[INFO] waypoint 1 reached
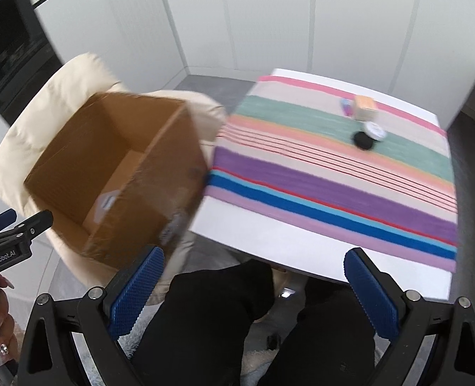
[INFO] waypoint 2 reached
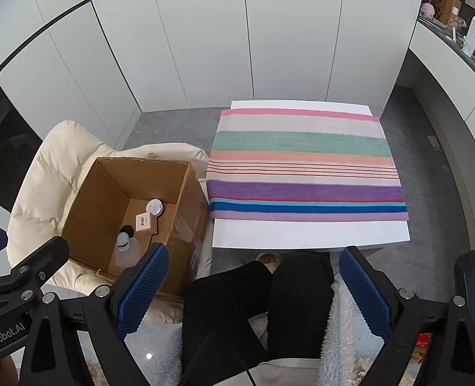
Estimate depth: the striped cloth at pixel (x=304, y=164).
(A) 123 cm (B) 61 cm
(B) 61 cm
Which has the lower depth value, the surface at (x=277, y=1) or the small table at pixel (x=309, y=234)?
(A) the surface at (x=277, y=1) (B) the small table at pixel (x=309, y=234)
(B) the small table at pixel (x=309, y=234)
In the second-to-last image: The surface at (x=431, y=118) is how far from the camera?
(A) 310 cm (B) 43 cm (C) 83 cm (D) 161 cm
(B) 43 cm
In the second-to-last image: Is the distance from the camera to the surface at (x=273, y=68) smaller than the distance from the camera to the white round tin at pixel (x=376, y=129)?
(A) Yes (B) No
(B) No
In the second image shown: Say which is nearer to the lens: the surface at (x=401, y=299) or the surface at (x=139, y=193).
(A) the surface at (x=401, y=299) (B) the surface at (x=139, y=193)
(A) the surface at (x=401, y=299)
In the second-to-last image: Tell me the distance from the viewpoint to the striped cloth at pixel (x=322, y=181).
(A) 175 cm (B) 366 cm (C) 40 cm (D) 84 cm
(C) 40 cm
